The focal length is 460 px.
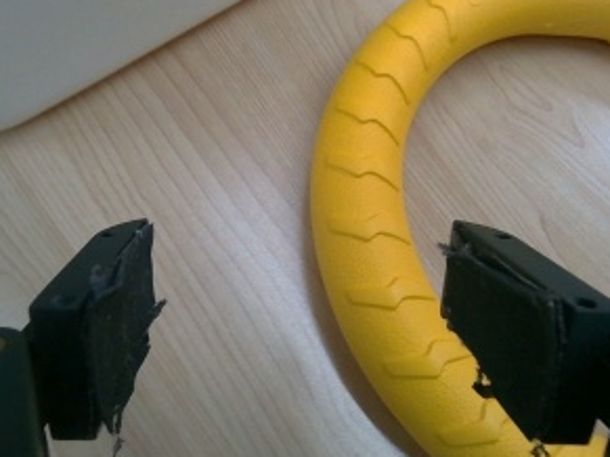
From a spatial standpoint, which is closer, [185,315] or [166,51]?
[185,315]

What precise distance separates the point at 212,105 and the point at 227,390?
0.141 metres

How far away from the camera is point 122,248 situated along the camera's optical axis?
3.27 inches

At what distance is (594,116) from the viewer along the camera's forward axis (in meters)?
0.263

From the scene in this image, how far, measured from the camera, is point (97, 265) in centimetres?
7.5

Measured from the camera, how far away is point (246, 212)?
0.717 ft

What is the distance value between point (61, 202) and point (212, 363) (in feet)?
0.346

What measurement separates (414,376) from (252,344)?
70 mm

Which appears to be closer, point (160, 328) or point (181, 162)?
point (160, 328)

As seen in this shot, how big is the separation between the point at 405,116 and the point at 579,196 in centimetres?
10.7

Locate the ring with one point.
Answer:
(361, 202)

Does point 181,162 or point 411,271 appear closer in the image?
point 411,271

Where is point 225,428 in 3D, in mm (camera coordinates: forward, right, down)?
(186, -33, 83)

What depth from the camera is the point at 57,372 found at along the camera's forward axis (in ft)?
0.212

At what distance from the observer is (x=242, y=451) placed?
184mm

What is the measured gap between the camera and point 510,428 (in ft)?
0.530

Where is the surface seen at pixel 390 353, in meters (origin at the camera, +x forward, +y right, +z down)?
(0.168, 0.030, 0.045)

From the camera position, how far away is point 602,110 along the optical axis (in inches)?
10.44
